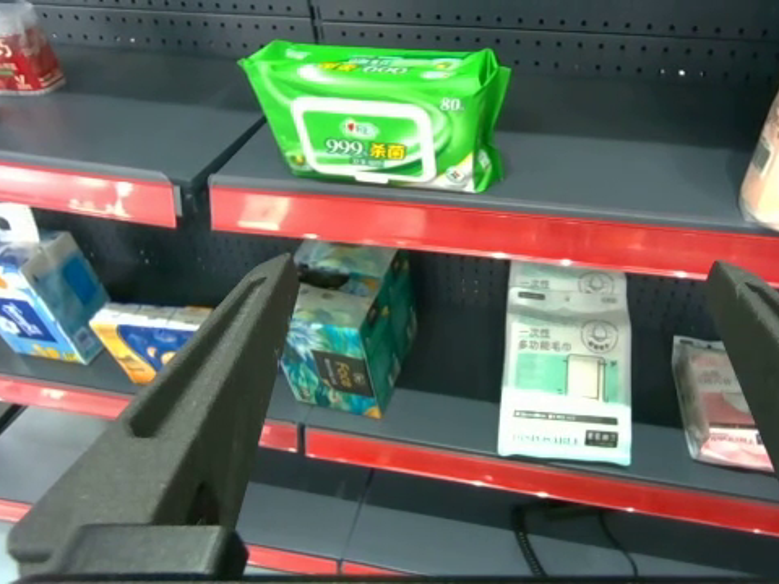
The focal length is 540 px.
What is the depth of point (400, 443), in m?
0.669
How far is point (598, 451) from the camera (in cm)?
66.0
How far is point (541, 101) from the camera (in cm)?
58.2
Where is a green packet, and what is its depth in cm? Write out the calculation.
Position in the image: (380, 114)
Edge pixels: (264, 111), (495, 121)
Apparent span = √((495 - 264)² + (121 - 111)²) = 231 px
True span ≈ 17.7 cm
Depth = focal length × true span / apparent span = 540 × 17.7 / 231 = 41.4 cm
